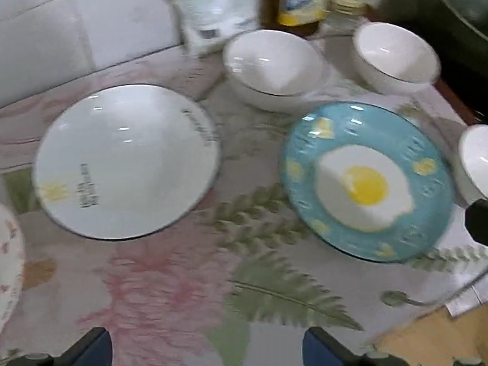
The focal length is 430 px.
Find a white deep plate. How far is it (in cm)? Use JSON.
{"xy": [130, 158], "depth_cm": 45.4}
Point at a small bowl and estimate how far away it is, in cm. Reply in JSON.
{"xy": [395, 61], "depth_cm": 51.0}
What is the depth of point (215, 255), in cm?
43.0
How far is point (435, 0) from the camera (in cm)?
48.3
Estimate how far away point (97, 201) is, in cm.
43.1
